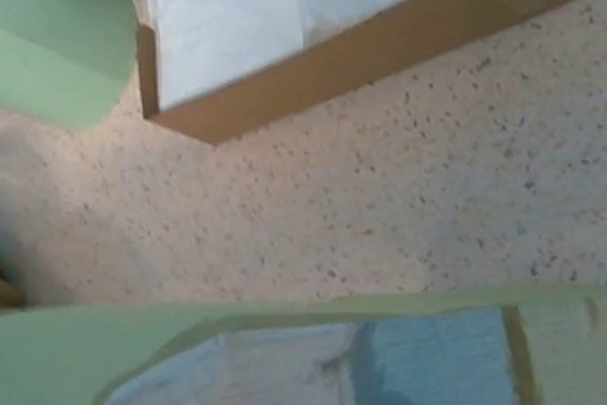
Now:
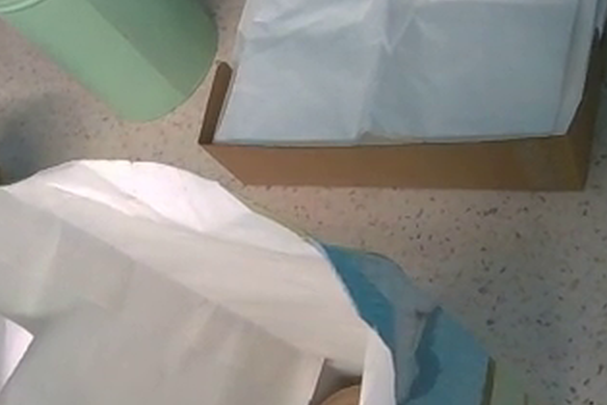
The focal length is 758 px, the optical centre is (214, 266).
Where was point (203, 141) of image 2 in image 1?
[149, 116]
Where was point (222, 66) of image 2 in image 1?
[142, 30]
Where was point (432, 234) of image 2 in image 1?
[429, 115]
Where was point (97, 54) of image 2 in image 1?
[12, 72]
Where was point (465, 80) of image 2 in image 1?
out of view
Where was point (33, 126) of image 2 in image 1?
out of view
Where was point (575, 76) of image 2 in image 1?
out of view
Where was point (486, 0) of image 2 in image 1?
out of view
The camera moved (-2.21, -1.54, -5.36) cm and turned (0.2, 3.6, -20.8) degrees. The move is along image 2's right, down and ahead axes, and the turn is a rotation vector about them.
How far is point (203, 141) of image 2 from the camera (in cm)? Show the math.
Same point in image 1: (149, 116)
Lens distortion: small
Corrected for the turn = (149, 116) rotated by (-0.2, -3.6, 20.8) degrees = (159, 96)
Parallax in y = 96 - 141 = -45 px
Pixels from centre = 96 - 266 = -170 px
Depth = (focal length × move down - pixels from centre × move ahead) / parallax = (758 × (-1.54) - (-170) × (-5.36)) / (-45) = (-1167.32 - 911.2) / (-45) = -2078.52 / (-45) = 46.2 cm
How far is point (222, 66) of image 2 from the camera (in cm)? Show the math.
Same point in image 1: (142, 30)
Lens distortion: small
Corrected for the turn = (142, 30) rotated by (-0.2, -3.6, 20.8) degrees = (183, 13)
Parallax in y = 13 - 66 = -53 px
Pixels from centre = 13 - 266 = -253 px
Depth = (focal length × move down - pixels from centre × move ahead) / parallax = (758 × (-1.54) - (-253) × (-5.36)) / (-53) = (-1167.32 - 1356.08) / (-53) = -2523.4 / (-53) = 47.6 cm
